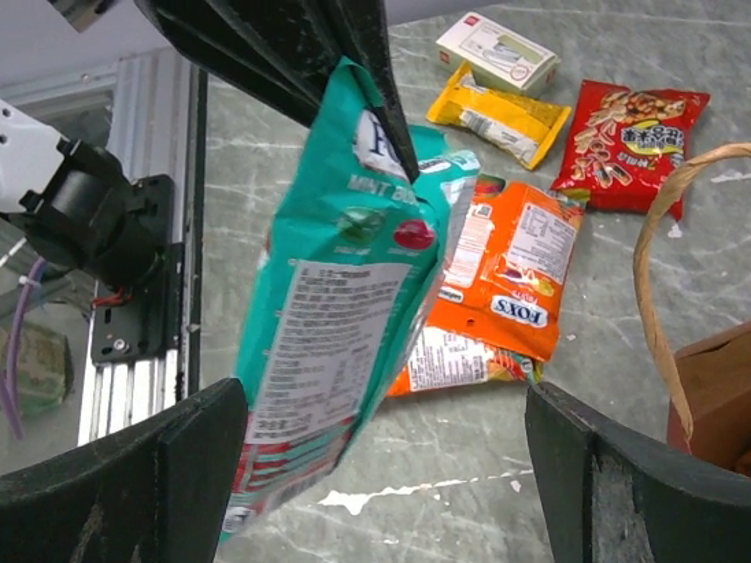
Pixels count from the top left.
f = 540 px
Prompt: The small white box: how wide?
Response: around 6.3 centimeters

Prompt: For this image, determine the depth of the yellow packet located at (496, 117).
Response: around 50.6 centimeters

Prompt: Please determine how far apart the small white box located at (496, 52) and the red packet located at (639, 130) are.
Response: around 15.8 centimeters

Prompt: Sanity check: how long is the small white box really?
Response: around 11.8 centimeters

